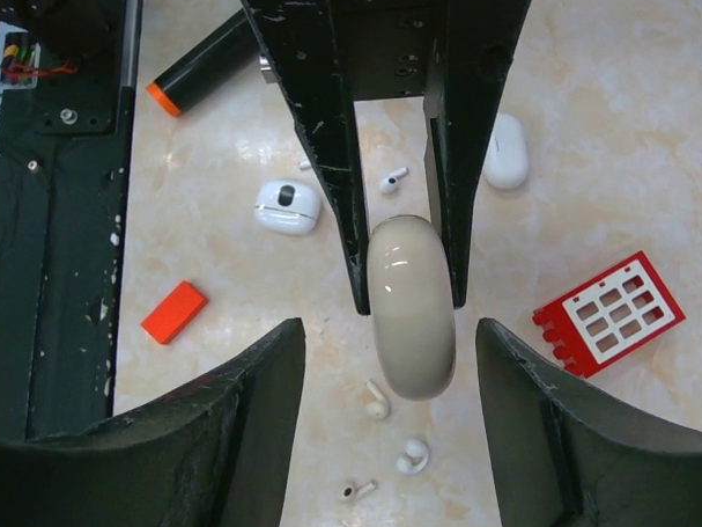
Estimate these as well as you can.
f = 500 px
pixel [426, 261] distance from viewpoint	13.3 cm.
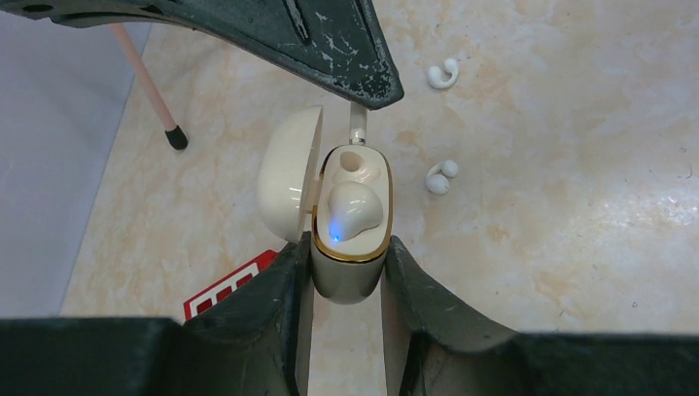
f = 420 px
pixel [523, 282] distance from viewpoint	27.6 cm.
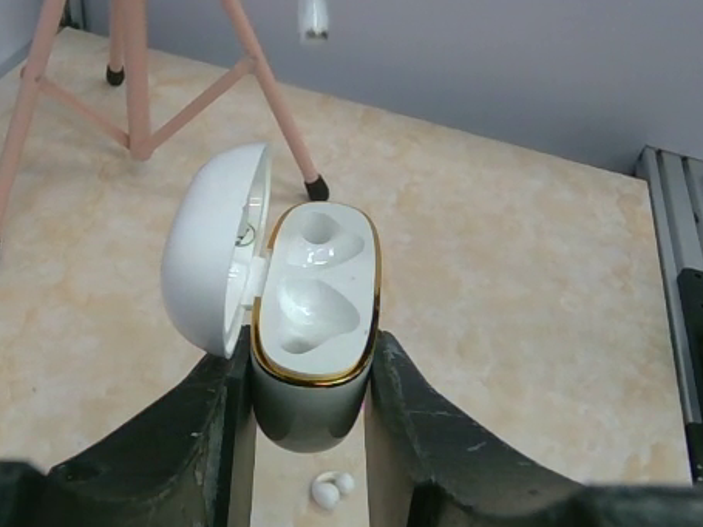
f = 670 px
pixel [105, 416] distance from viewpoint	43.9 cm.
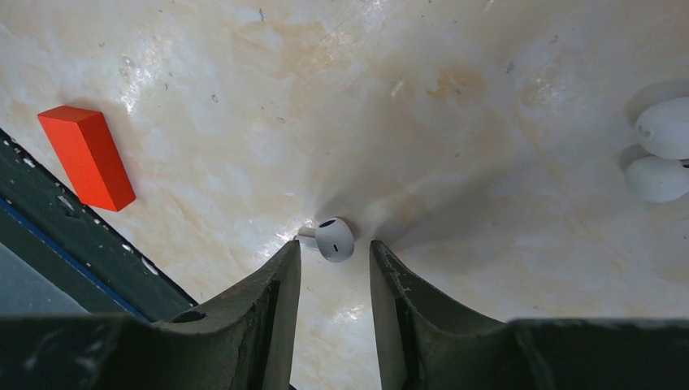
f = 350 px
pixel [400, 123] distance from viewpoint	11.7 cm.
